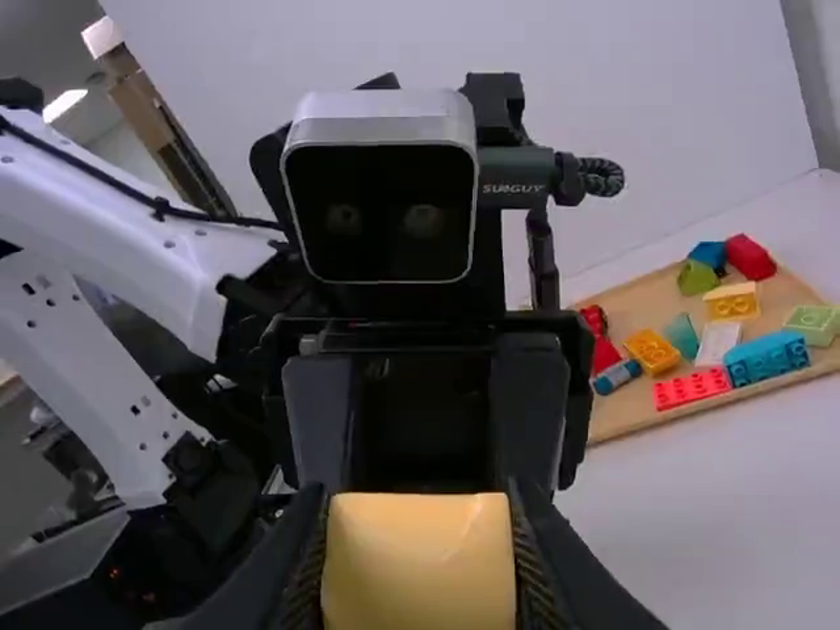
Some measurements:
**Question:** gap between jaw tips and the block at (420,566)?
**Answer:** 12 mm

